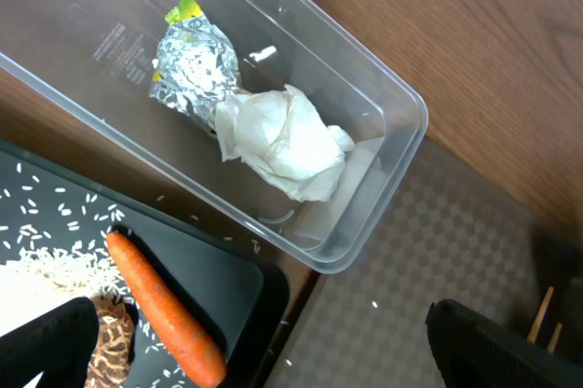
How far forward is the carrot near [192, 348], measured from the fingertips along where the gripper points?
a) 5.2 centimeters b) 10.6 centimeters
b)

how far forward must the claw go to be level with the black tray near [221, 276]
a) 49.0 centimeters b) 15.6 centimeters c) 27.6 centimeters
b)

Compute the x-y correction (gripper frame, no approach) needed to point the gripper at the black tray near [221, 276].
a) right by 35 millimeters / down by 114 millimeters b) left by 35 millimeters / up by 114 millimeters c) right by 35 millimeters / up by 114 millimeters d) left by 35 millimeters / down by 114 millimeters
d)

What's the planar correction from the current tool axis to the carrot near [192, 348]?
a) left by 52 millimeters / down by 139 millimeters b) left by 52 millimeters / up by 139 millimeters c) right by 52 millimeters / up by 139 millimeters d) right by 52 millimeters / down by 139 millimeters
a)

